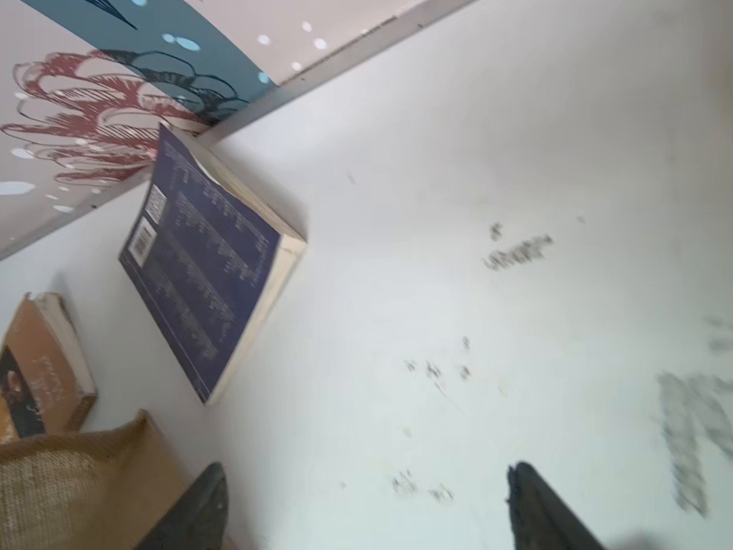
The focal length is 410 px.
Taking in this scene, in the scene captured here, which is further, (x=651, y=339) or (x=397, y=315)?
(x=397, y=315)

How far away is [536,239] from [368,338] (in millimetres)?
103

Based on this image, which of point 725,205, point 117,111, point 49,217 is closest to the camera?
point 725,205

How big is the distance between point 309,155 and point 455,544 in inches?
8.98

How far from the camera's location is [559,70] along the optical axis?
197 millimetres

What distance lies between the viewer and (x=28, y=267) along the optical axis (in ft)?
1.685

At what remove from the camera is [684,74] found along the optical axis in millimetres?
169

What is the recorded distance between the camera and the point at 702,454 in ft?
0.499

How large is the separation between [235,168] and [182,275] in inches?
3.55

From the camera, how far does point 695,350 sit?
15.7 cm

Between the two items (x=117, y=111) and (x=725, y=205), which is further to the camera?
(x=117, y=111)

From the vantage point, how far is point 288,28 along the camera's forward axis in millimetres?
293

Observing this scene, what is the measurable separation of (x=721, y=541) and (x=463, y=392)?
101 mm

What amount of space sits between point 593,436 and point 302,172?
0.723 ft

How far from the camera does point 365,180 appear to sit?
9.91 inches

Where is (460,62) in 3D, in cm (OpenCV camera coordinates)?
(5.4, -11.5, 22.8)

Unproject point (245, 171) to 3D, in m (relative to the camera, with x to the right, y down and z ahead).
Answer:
(-0.095, -0.076, 0.316)

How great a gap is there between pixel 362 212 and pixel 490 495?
0.155 m

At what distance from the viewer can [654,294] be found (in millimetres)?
166

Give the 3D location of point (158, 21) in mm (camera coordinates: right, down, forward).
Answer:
(-150, -171, 285)

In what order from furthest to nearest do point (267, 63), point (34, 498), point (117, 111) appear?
point (117, 111) → point (267, 63) → point (34, 498)

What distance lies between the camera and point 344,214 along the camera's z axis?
257 millimetres

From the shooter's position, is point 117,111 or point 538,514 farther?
point 117,111
